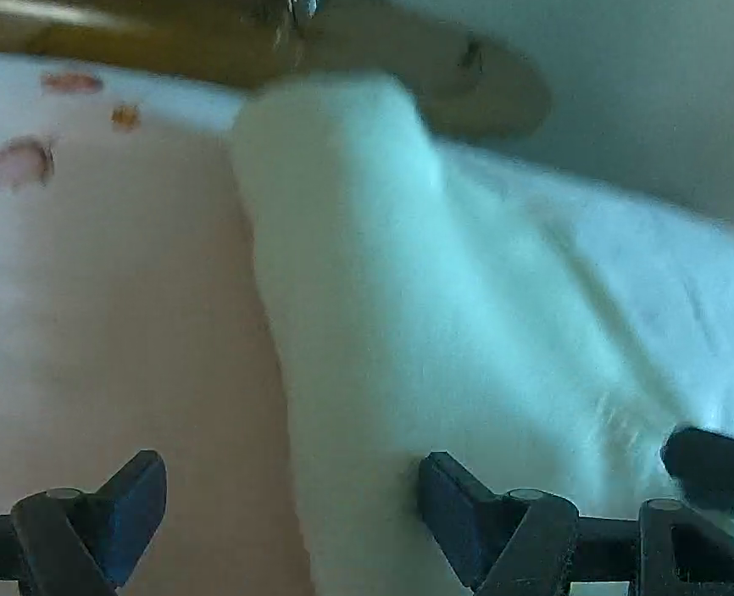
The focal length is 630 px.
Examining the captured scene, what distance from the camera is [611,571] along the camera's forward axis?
0.306 feet

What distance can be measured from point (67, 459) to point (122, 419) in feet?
0.072

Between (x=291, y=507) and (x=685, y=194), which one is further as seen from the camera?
(x=685, y=194)

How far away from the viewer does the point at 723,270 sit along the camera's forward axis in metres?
0.525

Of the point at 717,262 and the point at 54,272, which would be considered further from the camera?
the point at 717,262

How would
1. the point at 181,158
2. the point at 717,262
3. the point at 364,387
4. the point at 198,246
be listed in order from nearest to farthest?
the point at 364,387 → the point at 198,246 → the point at 181,158 → the point at 717,262

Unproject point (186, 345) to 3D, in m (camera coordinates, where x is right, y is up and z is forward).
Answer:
(-0.058, -0.015, 0.198)

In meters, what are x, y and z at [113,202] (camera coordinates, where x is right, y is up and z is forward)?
(-0.098, 0.038, 0.230)

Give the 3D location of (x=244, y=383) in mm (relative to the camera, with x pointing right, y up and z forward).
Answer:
(-39, -27, 198)

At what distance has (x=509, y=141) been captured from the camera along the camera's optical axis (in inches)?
32.09

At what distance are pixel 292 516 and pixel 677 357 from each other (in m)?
0.284

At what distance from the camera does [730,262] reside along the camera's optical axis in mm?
551

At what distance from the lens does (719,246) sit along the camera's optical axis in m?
0.568

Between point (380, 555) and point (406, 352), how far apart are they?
0.062 meters

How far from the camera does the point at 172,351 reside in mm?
194

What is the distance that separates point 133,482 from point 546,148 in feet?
4.225

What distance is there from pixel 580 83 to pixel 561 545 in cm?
125.3

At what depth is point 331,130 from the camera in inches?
9.33

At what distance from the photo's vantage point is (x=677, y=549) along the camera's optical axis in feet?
0.287

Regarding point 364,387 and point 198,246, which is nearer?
point 364,387

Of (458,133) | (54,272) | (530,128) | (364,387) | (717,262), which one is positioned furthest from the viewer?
(530,128)

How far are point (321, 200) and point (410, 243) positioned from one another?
0.034 meters

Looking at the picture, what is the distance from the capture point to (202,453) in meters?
0.173
